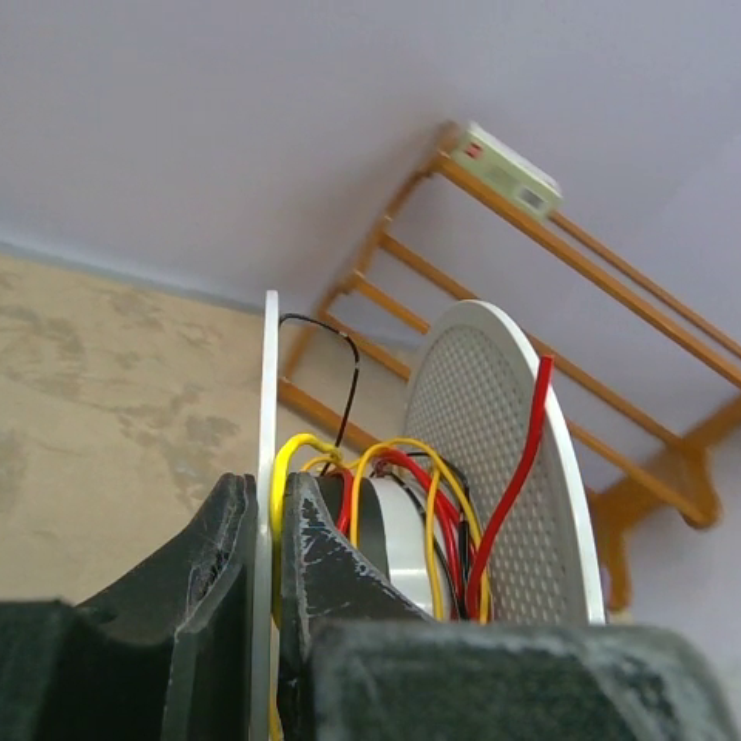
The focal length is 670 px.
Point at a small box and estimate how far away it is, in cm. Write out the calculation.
Pixel: (487, 158)
Edges: (458, 138), (557, 208)
Apparent size = sqrt((557 - 458)^2 + (208 - 138)^2) = 121 px
Physical size: about 12.0 cm
Depth = focal length * physical size / apparent size = 670 * 12.0 / 121 = 66.4 cm
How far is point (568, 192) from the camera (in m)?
0.829
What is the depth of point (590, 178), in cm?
82.1
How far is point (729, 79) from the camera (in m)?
0.756
